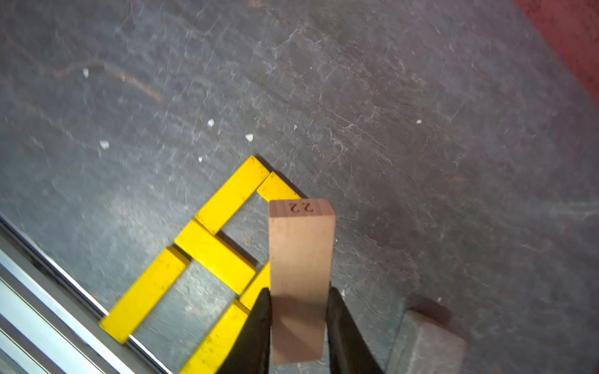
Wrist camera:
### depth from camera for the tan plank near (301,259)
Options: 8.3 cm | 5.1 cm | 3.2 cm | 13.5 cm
8.3 cm

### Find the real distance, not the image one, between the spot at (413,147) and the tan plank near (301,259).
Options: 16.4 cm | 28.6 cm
28.6 cm

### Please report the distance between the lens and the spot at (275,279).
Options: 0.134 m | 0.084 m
0.084 m

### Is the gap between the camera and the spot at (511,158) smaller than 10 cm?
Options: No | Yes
No

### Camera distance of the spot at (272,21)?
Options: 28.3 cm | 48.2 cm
28.3 cm

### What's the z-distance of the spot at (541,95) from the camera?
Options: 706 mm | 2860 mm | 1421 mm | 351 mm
351 mm

